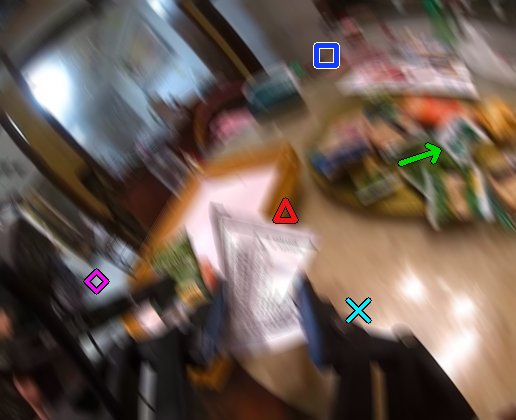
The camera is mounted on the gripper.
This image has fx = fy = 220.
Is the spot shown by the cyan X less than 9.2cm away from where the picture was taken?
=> no
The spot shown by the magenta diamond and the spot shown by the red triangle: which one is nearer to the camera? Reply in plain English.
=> Out of the spot shown by the magenta diamond and the spot shown by the red triangle, closest to the camera is the spot shown by the red triangle.
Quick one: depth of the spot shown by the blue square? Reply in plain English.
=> Measured from the camera, the spot shown by the blue square is 132.5cm away.
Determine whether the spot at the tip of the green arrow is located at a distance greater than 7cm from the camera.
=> yes
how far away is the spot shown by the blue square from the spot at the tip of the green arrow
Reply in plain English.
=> The distance from the spot at the tip of the green arrow to the spot shown by the blue square is 167.0cm.
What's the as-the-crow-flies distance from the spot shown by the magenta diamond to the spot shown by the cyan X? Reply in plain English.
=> The spot shown by the magenta diamond and the spot shown by the cyan X are 424.5cm apart.
